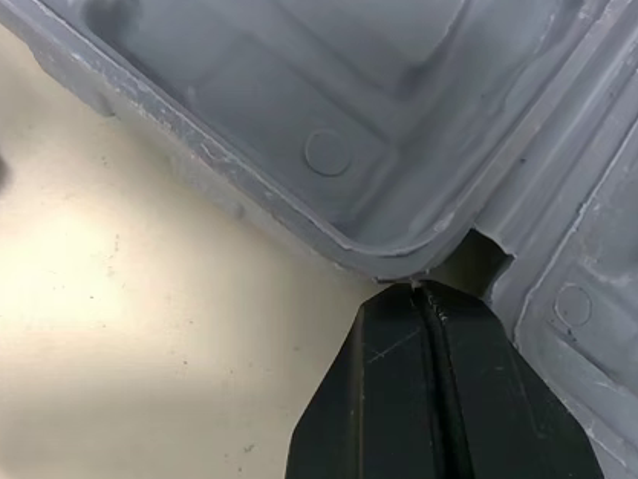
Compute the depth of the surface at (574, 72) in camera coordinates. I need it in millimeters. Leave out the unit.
100
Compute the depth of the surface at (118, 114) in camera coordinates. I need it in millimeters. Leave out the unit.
88
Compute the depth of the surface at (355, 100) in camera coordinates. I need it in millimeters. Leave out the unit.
101
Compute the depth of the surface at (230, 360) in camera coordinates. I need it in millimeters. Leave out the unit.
94
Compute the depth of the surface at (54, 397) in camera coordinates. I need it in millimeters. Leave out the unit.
88
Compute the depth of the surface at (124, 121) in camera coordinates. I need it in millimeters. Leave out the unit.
90
